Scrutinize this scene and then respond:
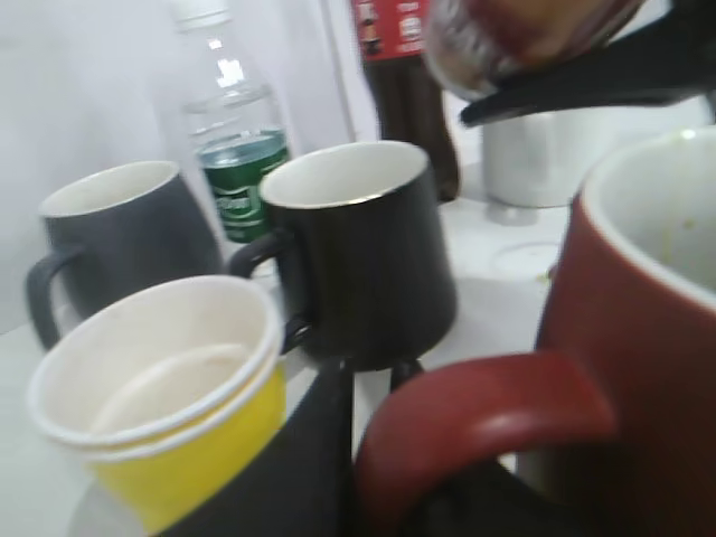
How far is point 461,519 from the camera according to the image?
6.4cm

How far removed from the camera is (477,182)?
442mm

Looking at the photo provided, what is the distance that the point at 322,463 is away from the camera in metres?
0.078

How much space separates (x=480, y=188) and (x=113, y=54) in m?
0.287

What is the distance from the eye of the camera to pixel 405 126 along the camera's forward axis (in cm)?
37.5

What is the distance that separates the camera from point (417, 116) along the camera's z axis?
1.218 ft

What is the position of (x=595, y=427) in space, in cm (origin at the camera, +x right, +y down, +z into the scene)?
(3.1, 2.3, 7.3)

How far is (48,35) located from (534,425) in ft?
1.331

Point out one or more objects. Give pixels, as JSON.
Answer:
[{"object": "cup wall", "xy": [638, 335]}, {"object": "red handle", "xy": [480, 421]}]

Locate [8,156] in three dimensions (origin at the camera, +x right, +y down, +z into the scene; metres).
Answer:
(-0.230, -0.062, 0.366)

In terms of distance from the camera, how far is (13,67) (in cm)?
35.5

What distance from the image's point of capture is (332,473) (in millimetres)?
75

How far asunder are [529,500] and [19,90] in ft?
1.315

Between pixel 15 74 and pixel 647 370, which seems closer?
pixel 647 370

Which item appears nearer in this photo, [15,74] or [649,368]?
[649,368]

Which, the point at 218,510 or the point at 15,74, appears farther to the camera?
the point at 15,74

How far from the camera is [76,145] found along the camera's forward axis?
39.3 cm
